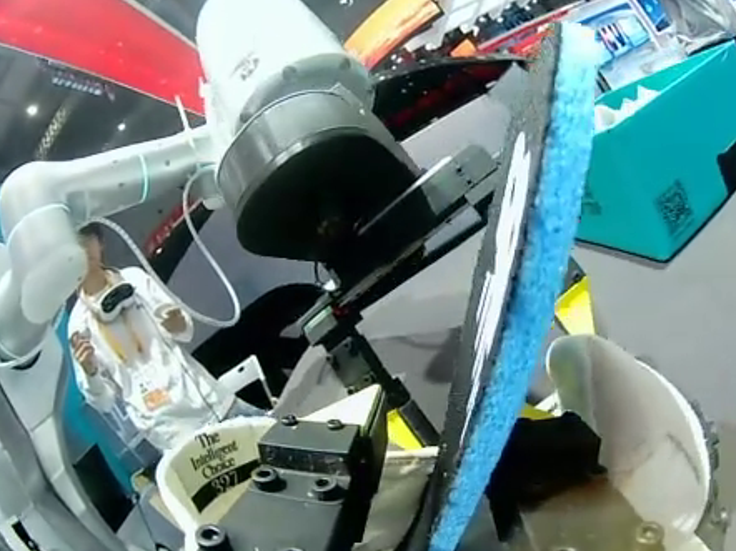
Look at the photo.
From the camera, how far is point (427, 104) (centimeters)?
238.6
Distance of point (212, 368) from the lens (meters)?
2.518
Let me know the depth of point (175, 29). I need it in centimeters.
402.1
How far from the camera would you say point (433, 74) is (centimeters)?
224.1
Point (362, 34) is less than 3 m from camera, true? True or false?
False
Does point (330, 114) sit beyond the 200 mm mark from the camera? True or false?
False
